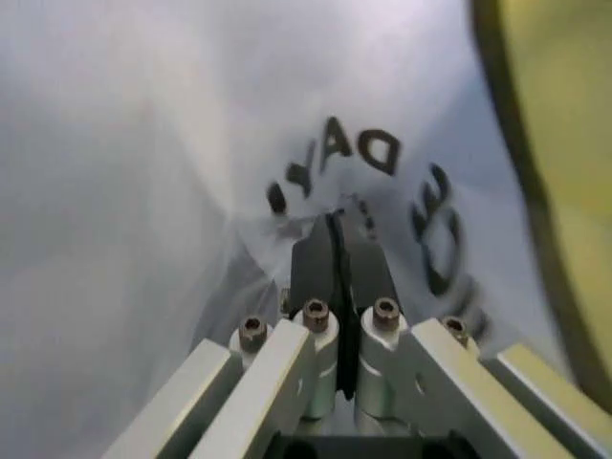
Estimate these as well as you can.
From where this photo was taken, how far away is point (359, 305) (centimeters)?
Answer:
9.4 cm
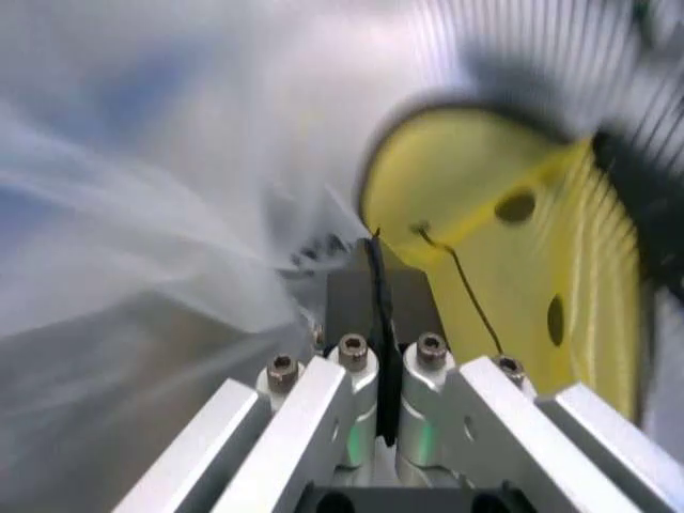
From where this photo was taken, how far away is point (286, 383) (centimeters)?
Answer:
8.5 cm
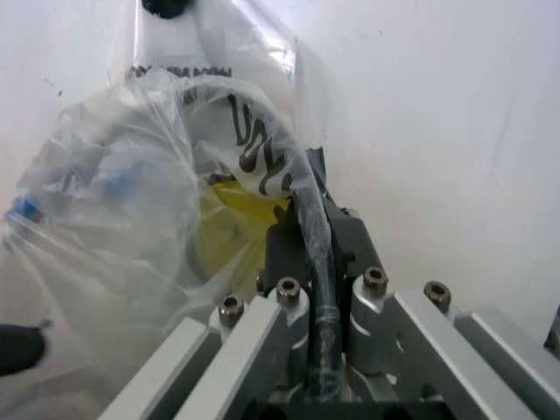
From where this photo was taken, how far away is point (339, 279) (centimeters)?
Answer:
9.9 cm
